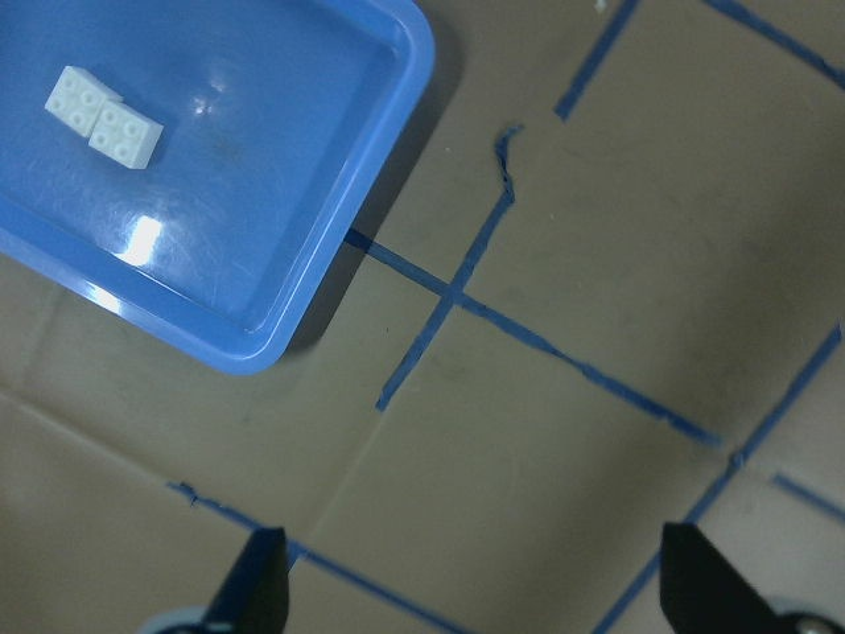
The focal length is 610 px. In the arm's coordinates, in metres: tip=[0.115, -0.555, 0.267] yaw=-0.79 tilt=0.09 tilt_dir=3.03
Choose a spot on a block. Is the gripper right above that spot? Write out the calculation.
Block: pixel (77, 99)
Spot straight below the gripper: (471, 333)
Offset right in the picture ≈ -0.251 m
Offset up in the picture ≈ 0.161 m
Picture right, in the arm's axes = (cos(yaw), sin(yaw)) = (cos(-0.79), sin(-0.79)) = (0.704, -0.710)
Picture up, in the arm's axes = (-sin(yaw), cos(yaw)) = (0.710, 0.704)
Move = offset right × picture right + offset up × picture up = -0.251 × (0.704, -0.710) + 0.161 × (0.710, 0.704) = (-0.062, 0.292) m
Goal = tip + move = (0.115, -0.555) + (-0.062, 0.292) = (0.053, -0.263) m
Length of the move = √((-0.062)² + 0.292²) = 0.299 m
Lined up (within 0.02 m)? 0.299 ≥ 0.02, so no
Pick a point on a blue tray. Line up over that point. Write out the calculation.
Blue tray: pixel (283, 99)
Spot straight below the gripper: (471, 333)
Offset right in the picture ≈ -0.121 m
Offset up in the picture ≈ 0.159 m
Picture right, in the arm's axes = (cos(yaw), sin(yaw)) = (cos(-0.79), sin(-0.79)) = (0.704, -0.710)
Picture up, in the arm's axes = (-sin(yaw), cos(yaw)) = (0.710, 0.704)
Move = offset right × picture right + offset up × picture up = -0.121 × (0.704, -0.710) + 0.159 × (0.710, 0.704) = (0.028, 0.198) m
Goal = tip + move = (0.115, -0.555) + (0.028, 0.198) = (0.143, -0.357) m
Length of the move = √(0.028² + 0.198²) = 0.200 m
Lined up already (within 0.02 m)? 0.200 ≥ 0.02, so no
